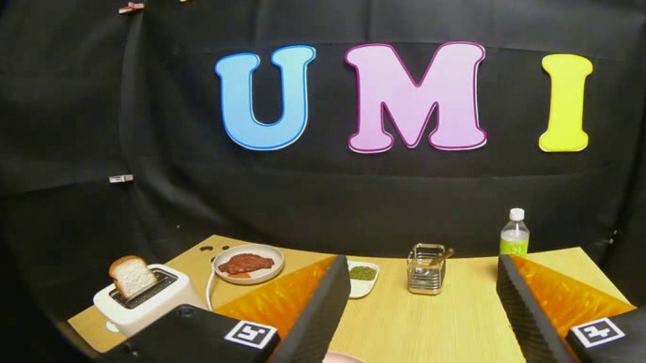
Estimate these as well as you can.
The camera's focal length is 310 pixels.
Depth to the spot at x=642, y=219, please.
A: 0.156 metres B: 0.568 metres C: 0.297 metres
B

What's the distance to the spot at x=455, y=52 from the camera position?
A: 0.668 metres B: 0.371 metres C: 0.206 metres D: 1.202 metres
A

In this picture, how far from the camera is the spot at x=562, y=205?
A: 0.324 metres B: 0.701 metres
B

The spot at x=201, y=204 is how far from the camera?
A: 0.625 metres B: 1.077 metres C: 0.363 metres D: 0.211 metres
B

